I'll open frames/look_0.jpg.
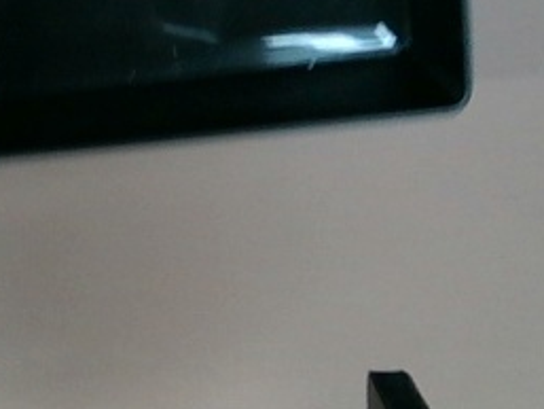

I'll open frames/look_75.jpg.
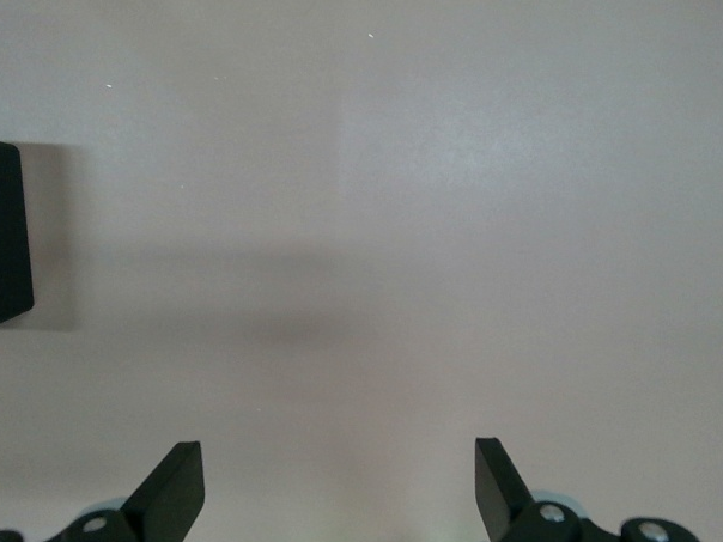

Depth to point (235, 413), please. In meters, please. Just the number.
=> 0.664
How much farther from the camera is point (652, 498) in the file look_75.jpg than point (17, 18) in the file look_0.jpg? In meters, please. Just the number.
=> 0.135
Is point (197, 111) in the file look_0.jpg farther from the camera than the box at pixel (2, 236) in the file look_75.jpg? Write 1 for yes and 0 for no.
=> 0
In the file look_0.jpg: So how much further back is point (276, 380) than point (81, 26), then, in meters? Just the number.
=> 0.119
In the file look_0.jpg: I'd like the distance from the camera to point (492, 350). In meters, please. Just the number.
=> 0.635
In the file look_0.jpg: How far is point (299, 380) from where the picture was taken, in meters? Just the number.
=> 0.637
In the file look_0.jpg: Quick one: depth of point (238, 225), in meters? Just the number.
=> 0.582
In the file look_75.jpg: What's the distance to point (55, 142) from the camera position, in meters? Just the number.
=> 0.609
